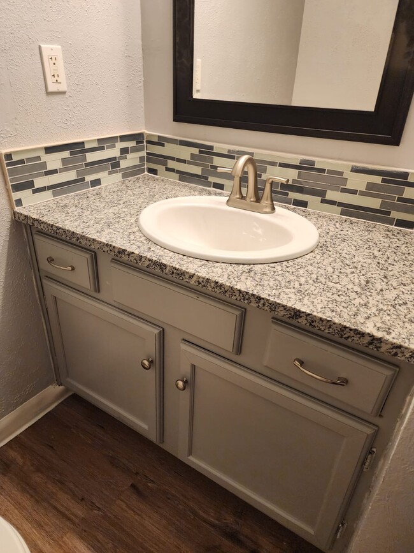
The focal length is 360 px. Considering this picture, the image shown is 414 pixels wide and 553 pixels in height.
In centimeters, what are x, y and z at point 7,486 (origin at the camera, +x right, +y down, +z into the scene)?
(-64, 68, 117)

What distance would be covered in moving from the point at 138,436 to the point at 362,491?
0.83 metres

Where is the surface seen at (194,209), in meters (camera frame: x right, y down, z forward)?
(-0.04, -0.21, 1.15)

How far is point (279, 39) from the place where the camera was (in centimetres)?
102

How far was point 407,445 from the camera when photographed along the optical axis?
44 centimetres

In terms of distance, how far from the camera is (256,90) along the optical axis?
1.10 meters

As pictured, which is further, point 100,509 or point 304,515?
point 100,509

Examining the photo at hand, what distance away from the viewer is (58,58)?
104cm

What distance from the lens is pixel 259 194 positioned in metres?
1.16

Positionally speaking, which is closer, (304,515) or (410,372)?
(410,372)

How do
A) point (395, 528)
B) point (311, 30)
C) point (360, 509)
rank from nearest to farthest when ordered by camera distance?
point (395, 528)
point (360, 509)
point (311, 30)

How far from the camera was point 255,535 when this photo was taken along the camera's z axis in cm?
108

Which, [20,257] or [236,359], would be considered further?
[20,257]

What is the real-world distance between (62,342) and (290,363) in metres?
0.85

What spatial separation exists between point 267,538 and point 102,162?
131 cm

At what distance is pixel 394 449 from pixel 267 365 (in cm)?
35

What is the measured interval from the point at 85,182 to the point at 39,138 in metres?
0.20

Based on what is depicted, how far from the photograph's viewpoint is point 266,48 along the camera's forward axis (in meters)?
1.05

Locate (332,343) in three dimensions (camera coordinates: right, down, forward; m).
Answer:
(0.24, 0.13, 0.69)

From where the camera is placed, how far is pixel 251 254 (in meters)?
0.82

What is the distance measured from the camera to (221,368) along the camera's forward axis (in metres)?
0.86

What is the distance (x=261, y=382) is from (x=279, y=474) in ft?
0.92

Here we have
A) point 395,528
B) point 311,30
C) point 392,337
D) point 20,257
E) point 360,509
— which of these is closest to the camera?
point 395,528
